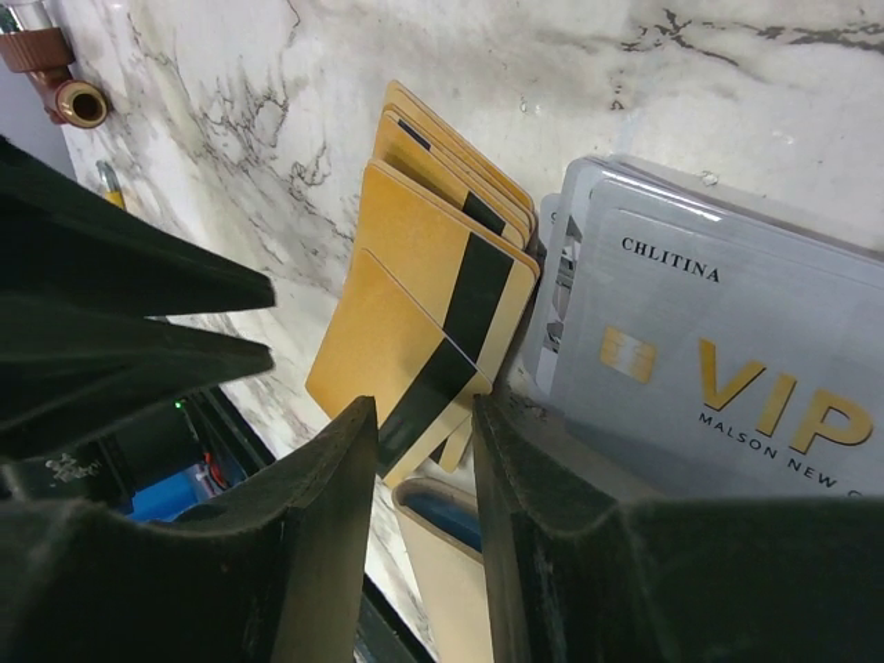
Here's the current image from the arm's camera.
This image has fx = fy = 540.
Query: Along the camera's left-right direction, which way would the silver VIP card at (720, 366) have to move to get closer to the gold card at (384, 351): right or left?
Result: left
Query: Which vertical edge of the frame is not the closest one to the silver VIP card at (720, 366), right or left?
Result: left
